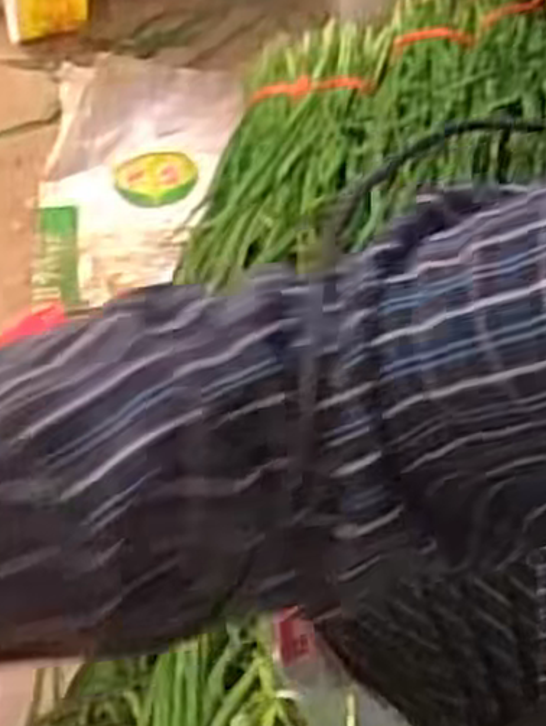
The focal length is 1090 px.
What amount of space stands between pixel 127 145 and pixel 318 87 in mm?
261

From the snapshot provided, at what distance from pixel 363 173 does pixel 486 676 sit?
0.66 m

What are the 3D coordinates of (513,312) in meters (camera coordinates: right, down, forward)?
(0.069, -0.015, 0.312)

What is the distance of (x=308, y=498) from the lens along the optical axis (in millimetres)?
361

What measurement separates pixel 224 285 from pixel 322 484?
0.74m

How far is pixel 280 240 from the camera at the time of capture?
107.9 centimetres

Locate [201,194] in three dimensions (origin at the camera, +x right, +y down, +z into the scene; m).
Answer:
(-0.084, -0.202, 1.321)

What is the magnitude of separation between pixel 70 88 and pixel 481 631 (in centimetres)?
104.2

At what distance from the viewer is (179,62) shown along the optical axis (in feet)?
4.72

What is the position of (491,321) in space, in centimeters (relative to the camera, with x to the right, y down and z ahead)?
(6.4, -1.2, 31.7)

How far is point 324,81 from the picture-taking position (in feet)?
4.07

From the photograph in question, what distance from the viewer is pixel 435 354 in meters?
0.33

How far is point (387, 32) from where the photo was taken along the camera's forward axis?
125.4 cm

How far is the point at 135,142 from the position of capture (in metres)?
1.35

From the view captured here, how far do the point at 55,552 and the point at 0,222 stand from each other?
3.388ft

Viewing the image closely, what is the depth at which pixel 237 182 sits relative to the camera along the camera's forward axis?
1.18 metres

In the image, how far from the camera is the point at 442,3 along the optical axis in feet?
4.17
